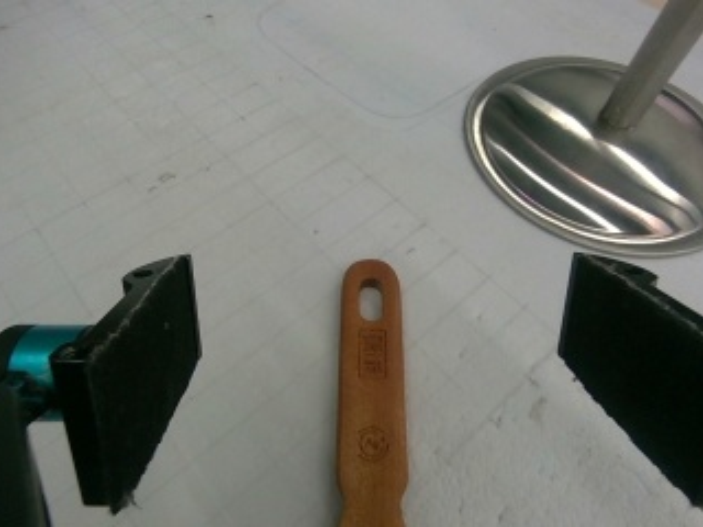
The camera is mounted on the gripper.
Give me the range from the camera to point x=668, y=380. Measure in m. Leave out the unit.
0.074

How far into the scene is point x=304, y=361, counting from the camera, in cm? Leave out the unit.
19.1

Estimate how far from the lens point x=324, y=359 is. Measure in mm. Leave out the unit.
192

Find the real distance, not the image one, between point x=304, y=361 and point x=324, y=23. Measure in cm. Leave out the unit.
23.8

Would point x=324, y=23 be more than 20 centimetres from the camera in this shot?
yes

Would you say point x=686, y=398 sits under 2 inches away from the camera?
no

